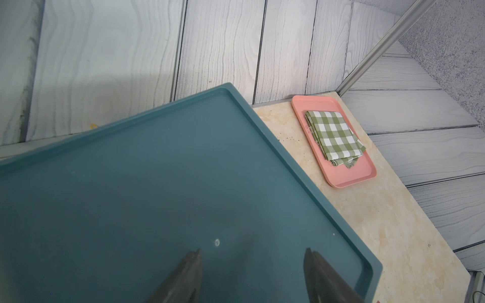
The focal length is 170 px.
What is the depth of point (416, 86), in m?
0.545
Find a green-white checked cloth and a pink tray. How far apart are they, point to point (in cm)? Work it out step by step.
Green-white checked cloth: pixel (342, 147), depth: about 52.5 cm
Pink tray: pixel (341, 177), depth: about 49.0 cm
Offset in the image plane: about 8.6 cm
Depth offset = 52.5 - 49.0 = 3.5 cm
Straight-line distance = sqrt(offset in the image plane^2 + depth offset^2) = sqrt(8.6^2 + 3.5^2) = 9.3 cm
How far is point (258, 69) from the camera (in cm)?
40.7
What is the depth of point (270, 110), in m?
0.507
